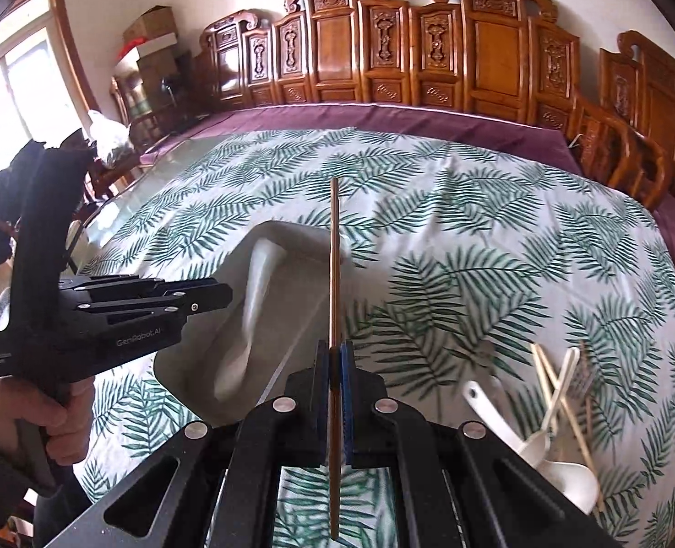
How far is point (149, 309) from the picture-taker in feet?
0.391

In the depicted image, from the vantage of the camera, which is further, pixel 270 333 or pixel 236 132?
pixel 236 132

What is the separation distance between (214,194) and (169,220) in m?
0.102

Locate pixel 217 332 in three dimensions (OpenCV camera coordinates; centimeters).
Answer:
(-12.9, 6.2, 28.0)

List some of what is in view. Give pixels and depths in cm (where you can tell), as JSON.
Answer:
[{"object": "chopstick", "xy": [334, 270]}, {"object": "white spoon", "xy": [251, 311], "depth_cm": 27.9}, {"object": "tray", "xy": [189, 352], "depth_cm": 24.6}]

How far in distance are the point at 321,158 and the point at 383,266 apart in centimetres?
29.5

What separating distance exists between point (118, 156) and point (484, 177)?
1936 mm

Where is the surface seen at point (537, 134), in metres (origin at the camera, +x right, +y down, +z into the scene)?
(0.719, -0.507, 0.730)

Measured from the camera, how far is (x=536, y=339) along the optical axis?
8.75 inches

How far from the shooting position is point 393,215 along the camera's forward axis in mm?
366

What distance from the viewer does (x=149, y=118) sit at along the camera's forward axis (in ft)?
4.071

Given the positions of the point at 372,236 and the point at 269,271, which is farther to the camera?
the point at 372,236

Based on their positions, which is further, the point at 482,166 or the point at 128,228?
the point at 128,228

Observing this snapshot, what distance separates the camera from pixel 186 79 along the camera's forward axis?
1.318 meters

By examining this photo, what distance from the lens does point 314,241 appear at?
0.298 meters

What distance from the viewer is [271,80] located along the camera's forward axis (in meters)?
1.210

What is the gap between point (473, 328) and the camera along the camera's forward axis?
0.805 feet

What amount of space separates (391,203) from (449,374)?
24.6cm
